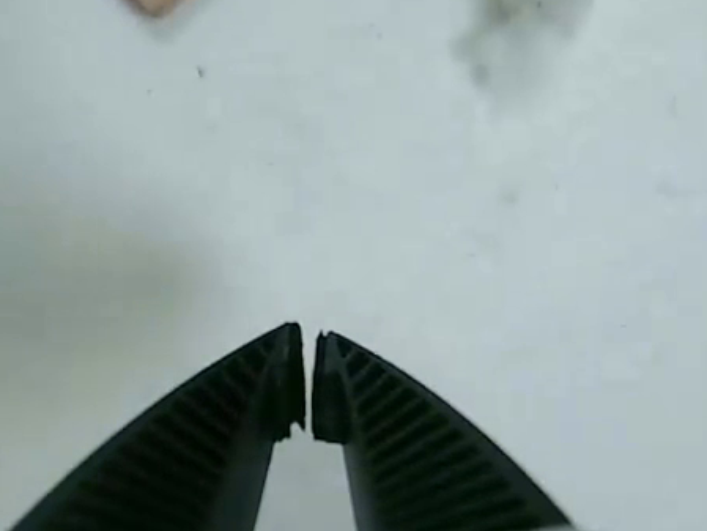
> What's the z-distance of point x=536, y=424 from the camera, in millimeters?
Its depth is about 185 mm.
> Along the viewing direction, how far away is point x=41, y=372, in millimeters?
Roughly 174 mm from the viewpoint.
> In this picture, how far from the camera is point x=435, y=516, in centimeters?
Maybe 8.8 cm.
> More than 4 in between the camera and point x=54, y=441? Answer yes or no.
Yes.
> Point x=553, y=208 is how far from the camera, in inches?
The camera is 6.6 in from point x=553, y=208.
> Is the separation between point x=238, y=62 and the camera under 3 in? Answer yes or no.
No.
